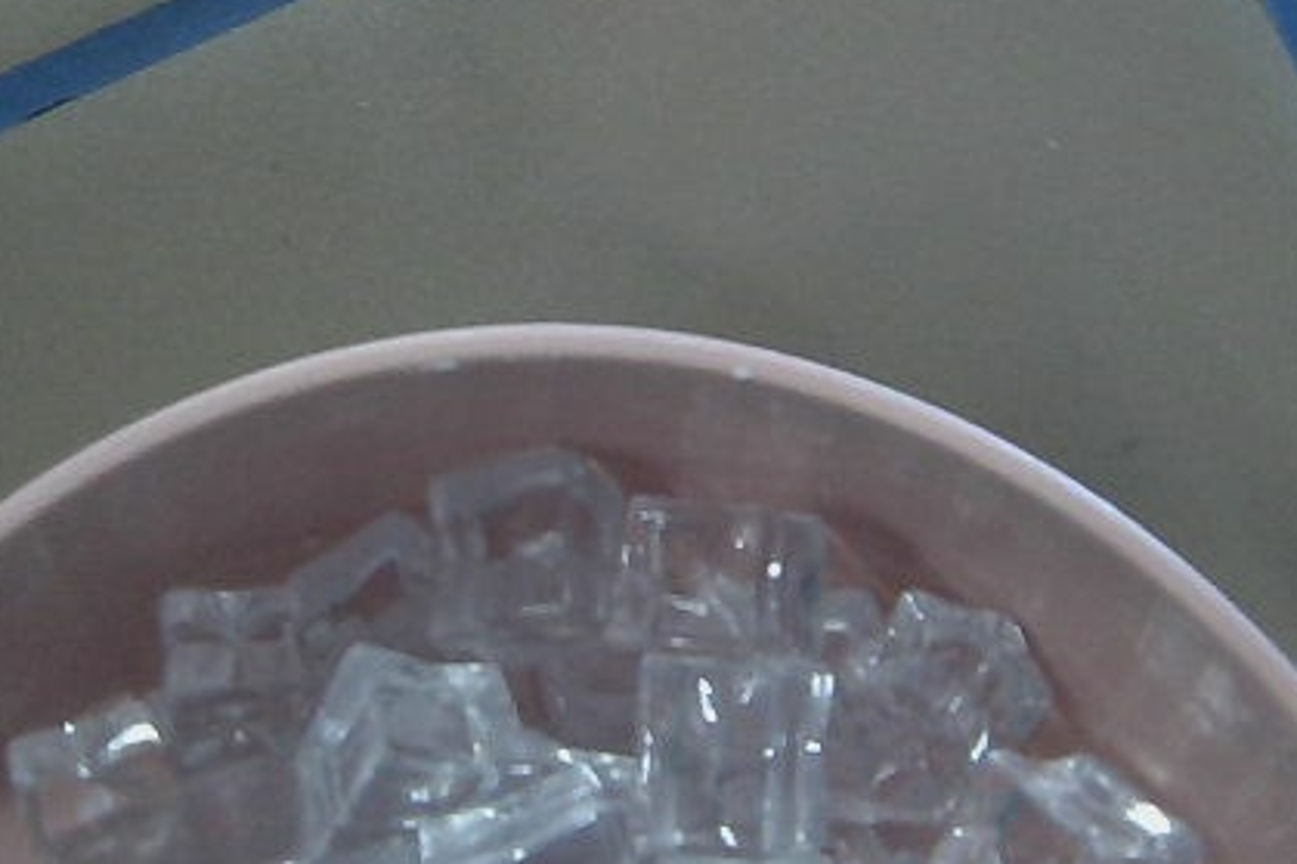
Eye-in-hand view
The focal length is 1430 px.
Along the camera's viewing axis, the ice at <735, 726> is 187 mm out.
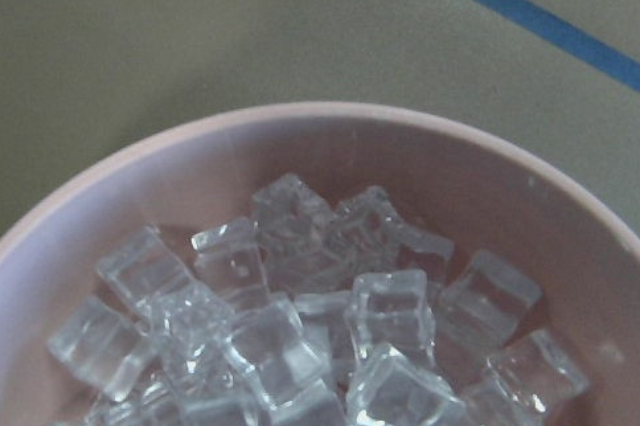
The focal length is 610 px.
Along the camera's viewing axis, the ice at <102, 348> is 190 mm out.
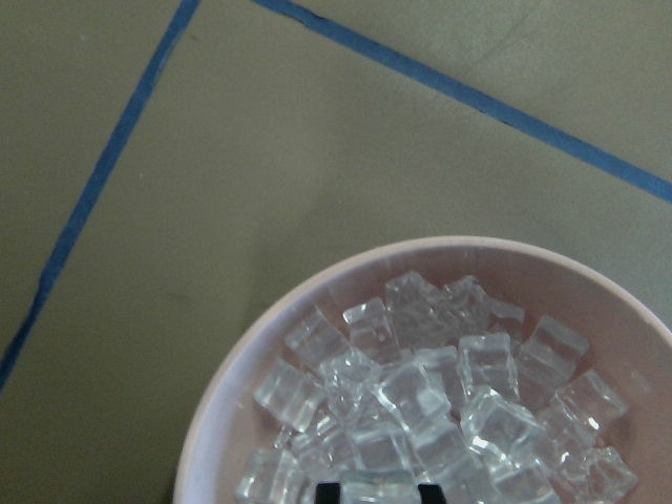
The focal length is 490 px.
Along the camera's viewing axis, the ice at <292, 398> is 221 mm out.
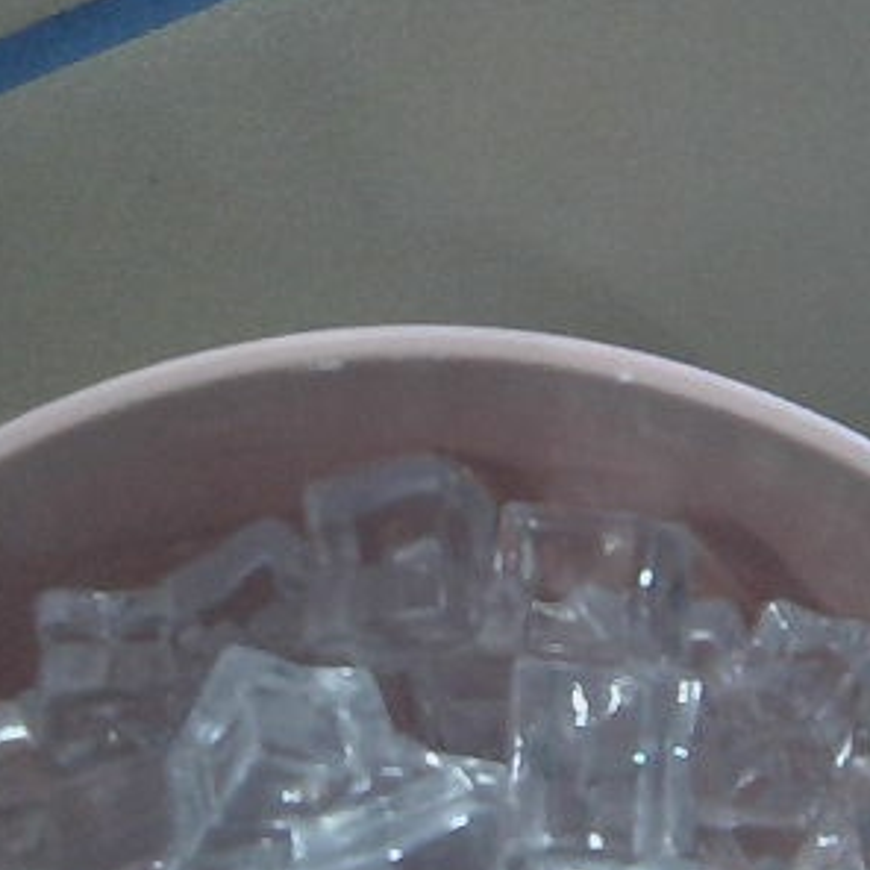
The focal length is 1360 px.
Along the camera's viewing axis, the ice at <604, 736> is 180 mm out.
